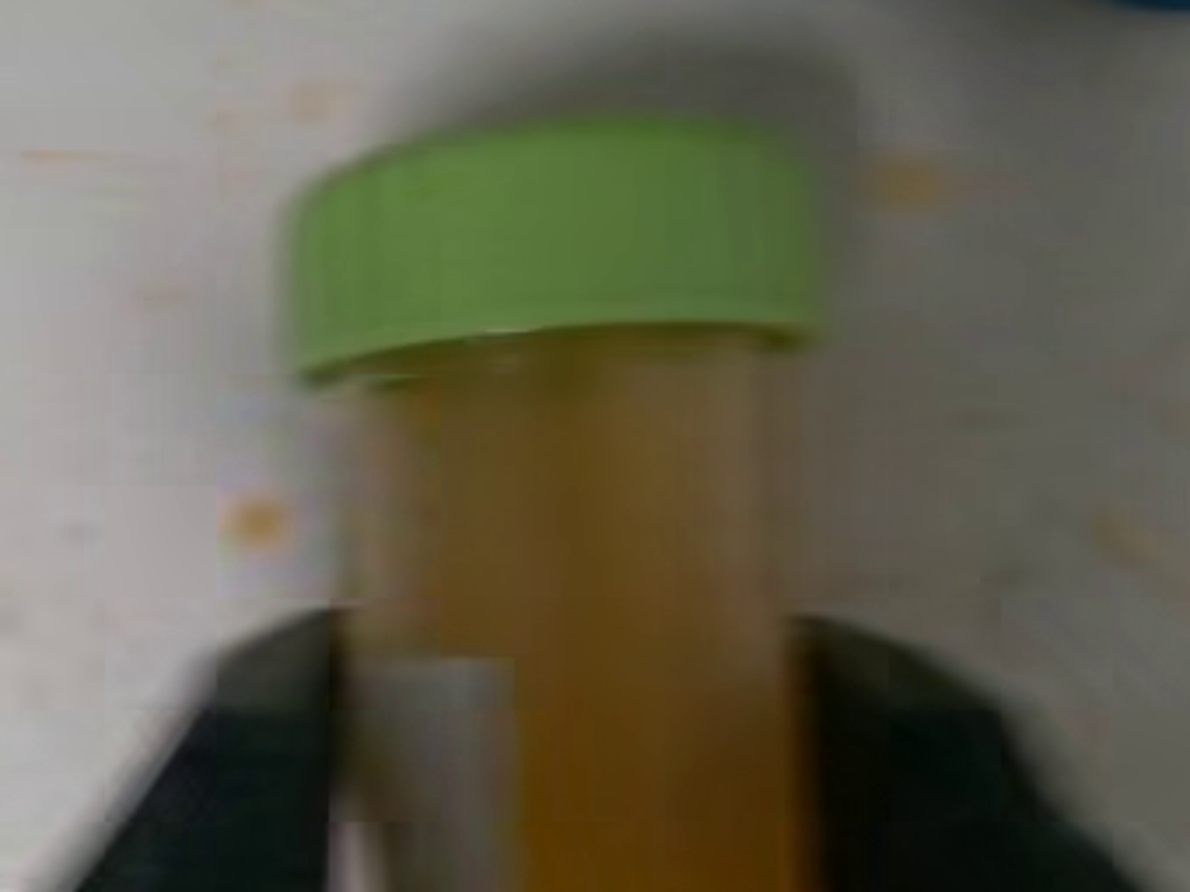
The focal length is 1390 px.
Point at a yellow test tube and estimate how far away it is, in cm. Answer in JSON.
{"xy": [628, 862], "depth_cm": 8.1}
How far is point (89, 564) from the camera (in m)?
0.124
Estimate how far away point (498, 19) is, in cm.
11.8
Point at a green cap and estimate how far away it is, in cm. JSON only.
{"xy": [554, 246], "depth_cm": 8.4}
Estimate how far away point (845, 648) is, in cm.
8.7
